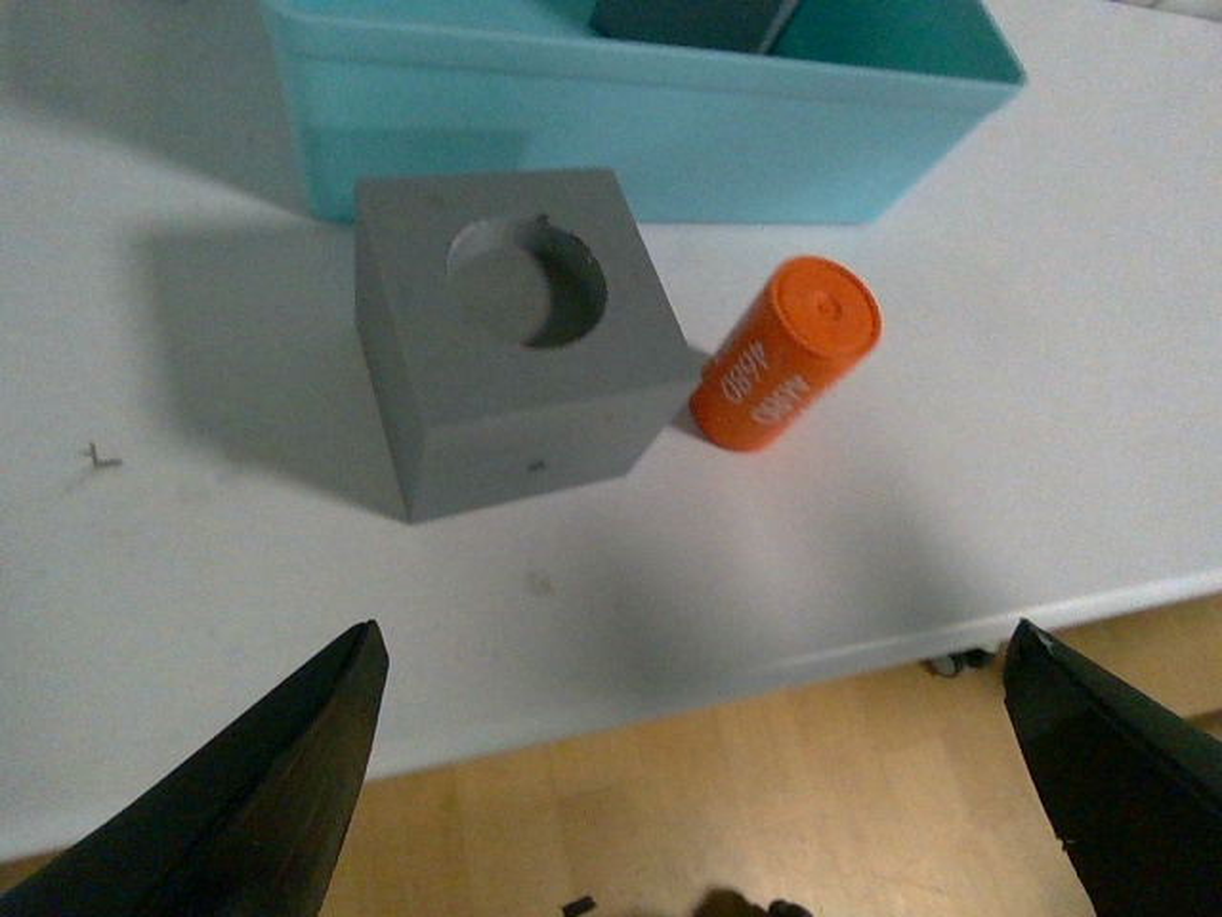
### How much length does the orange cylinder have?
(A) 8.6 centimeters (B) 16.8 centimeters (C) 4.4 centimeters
(A)

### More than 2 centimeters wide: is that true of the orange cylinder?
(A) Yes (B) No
(A)

